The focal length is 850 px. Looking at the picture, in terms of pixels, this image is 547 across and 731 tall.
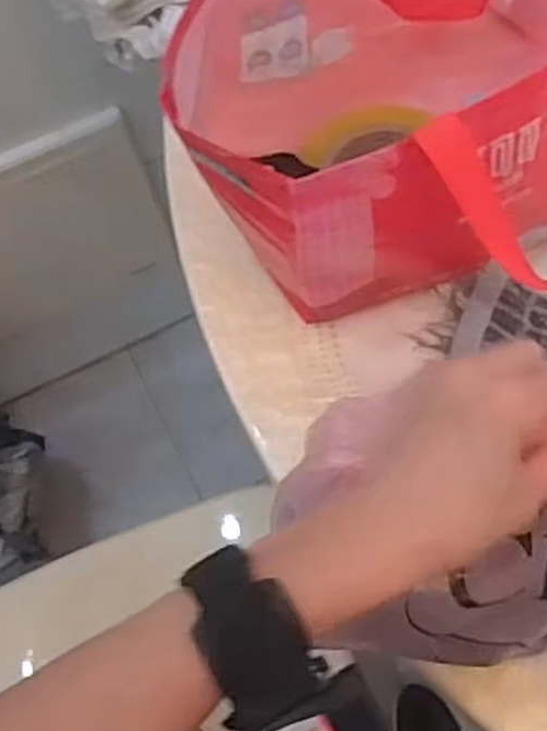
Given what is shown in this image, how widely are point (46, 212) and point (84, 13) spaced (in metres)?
0.564

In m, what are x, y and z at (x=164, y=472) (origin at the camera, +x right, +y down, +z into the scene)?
(-0.176, 0.181, 1.435)

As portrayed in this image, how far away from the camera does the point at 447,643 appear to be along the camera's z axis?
43.5 cm

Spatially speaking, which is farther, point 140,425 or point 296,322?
point 140,425

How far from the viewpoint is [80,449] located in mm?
1425

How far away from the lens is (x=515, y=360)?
33.6 centimetres

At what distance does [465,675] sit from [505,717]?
0.034 m

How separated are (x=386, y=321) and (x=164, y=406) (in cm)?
89.5

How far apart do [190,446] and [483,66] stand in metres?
0.899

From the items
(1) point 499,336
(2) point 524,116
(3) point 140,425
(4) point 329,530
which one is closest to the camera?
(4) point 329,530

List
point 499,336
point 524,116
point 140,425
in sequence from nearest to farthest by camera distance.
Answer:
point 524,116, point 499,336, point 140,425

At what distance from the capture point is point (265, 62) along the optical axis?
2.139 ft

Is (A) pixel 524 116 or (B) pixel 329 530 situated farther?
(A) pixel 524 116

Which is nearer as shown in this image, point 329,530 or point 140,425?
point 329,530

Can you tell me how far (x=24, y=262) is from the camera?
1.307 meters

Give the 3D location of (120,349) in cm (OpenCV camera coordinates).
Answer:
(-25.3, -2.3, 147.0)

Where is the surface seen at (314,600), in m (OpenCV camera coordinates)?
(0.015, 0.084, 0.297)

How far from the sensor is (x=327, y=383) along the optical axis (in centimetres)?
58.6

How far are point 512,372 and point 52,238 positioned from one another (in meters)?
1.085

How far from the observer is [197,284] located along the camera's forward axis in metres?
0.629

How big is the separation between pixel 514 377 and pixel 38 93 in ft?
3.404

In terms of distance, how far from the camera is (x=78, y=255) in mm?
1350

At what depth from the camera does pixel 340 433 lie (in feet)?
1.276
